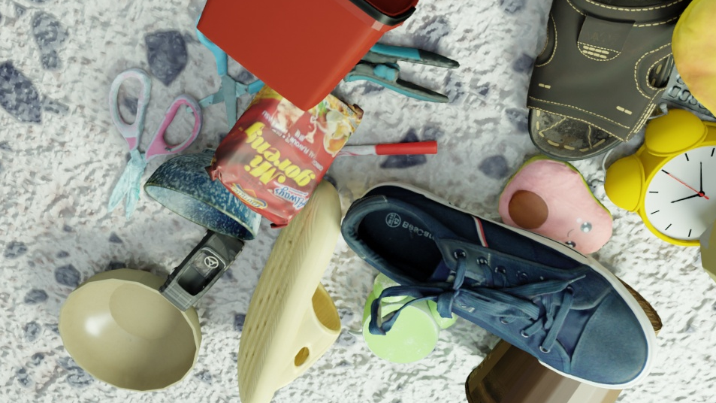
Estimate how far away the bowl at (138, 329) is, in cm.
75.0
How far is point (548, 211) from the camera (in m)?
0.619
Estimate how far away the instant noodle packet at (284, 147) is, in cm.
61.1
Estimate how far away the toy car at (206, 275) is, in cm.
70.1
